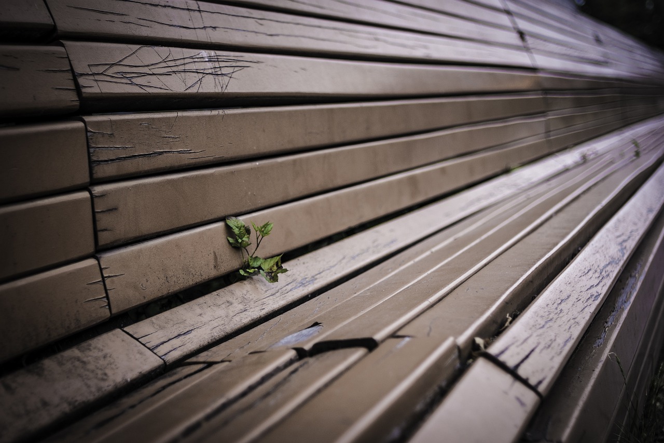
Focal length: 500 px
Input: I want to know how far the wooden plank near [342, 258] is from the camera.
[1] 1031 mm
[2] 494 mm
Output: [1]
